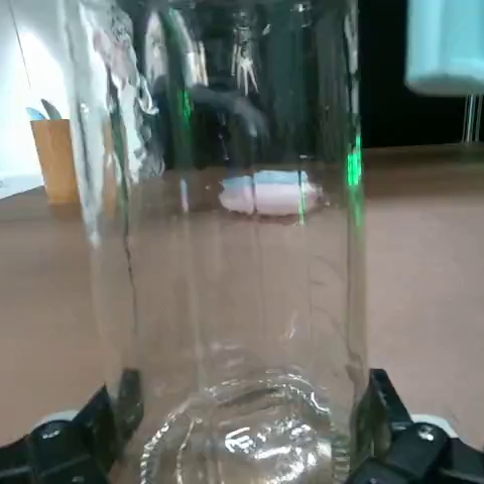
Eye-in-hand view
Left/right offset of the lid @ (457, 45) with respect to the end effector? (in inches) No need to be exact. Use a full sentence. Relative to the jaws, the side-to-side position of the lid @ (457, 45) is 5 inches to the right.
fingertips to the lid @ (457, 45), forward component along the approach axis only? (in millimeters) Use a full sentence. In the pointing direction, the distance still to close between the jaws and the lid @ (457, 45) is 131 millimeters.
